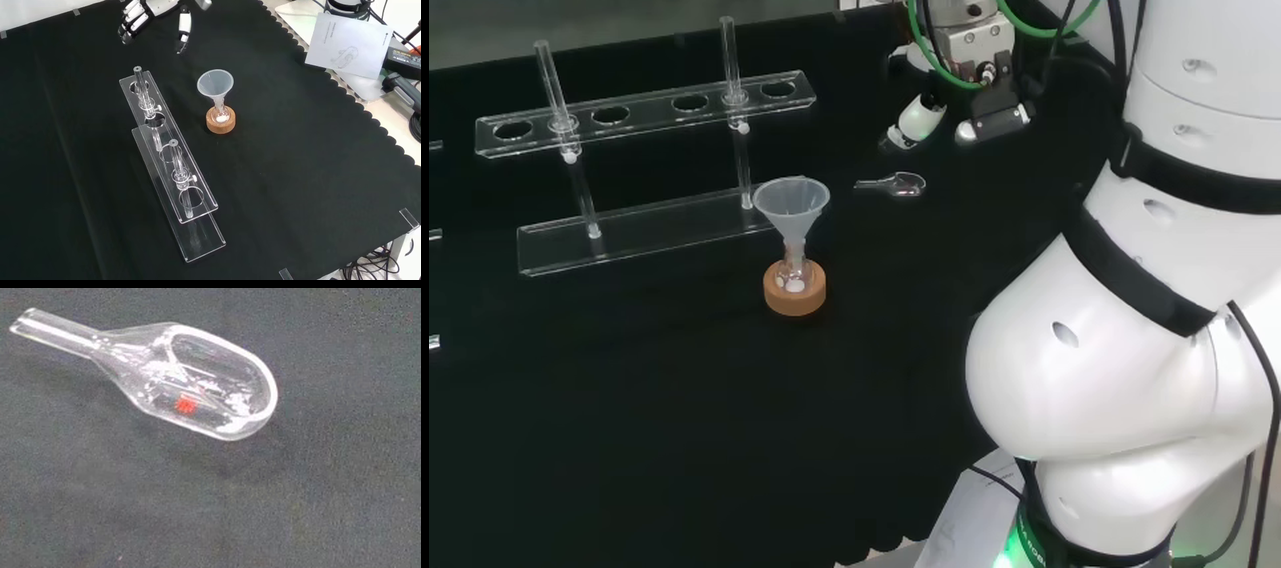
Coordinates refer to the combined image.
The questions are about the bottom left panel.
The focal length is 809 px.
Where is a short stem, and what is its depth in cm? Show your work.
Location: (57, 332)
Opposite edges: (18, 319), (96, 345)
Size in the image = √((96 - 18)² + (345 - 319)²) = 82 px
Actual size ≈ 3.4 cm
Distance = focal length × actual size / size in the image = 809 × 3.4 / 82 = 33.5 cm
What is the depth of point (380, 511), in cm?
30.4
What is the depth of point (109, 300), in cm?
35.2
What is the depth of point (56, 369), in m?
0.325
